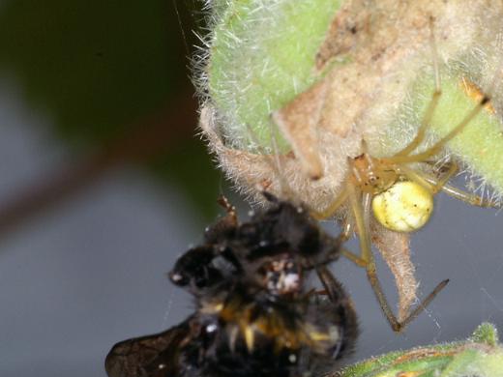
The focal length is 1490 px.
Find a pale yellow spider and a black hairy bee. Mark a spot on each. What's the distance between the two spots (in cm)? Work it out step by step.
Pale yellow spider: at (399, 197), depth ≈ 7.9 cm
Black hairy bee: at (242, 334), depth ≈ 7.2 cm
Offset across the image ≈ 1.0 cm
Depth offset = 7.9 - 7.2 = 0.7 cm
Total distance = sqrt(offset across the image^2 + depth offset^2) = sqrt(1.0^2 + 0.7^2) = 1.2 cm
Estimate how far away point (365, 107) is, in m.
0.070
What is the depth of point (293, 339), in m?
0.073
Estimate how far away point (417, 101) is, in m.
0.071
